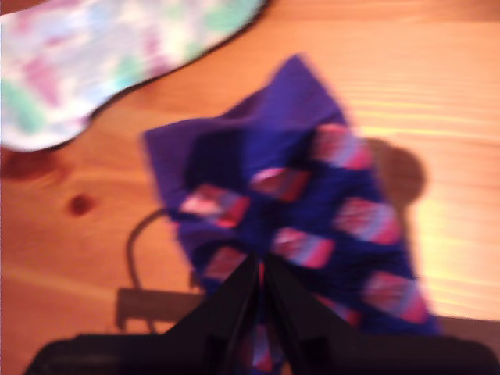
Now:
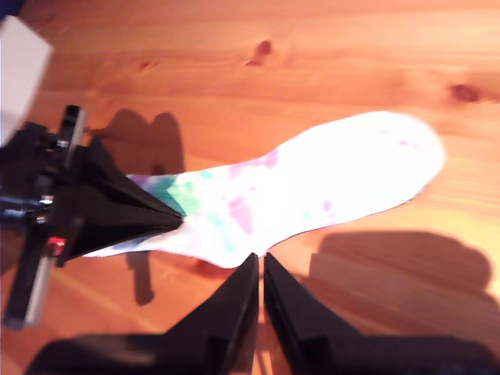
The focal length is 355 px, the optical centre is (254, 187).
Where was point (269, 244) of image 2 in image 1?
[86, 111]
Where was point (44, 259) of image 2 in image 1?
out of view
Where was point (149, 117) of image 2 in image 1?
out of view
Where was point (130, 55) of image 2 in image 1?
out of view
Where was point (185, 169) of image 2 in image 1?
out of view
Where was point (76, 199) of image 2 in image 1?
out of view
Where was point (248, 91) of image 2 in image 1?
out of view
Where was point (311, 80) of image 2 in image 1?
out of view
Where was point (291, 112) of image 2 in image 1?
out of view
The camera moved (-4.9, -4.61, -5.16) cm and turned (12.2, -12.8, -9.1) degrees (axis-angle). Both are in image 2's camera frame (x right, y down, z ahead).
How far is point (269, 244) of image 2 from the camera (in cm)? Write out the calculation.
In image 1: (86, 111)
Lens distortion: small
Without the rotation = (86, 111) rotated by (-12.2, 12.8, 9.1) degrees = (185, 173)
Parallax in x = 185 - 269 = -84 px
Pixels from centre = 185 - 254 = -69 px
Depth = (focal length * move right - pixels from centre * move ahead) / parallax = (355 * (-4.9) - (-69) * (-5.16)) / (-84) = (-1739.5 - 356.04) / (-84) = -2095.54 / (-84) = 24.9 cm
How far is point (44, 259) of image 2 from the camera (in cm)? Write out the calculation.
In image 1: out of view, so can't triangulate
Depth ~ 21.2 cm
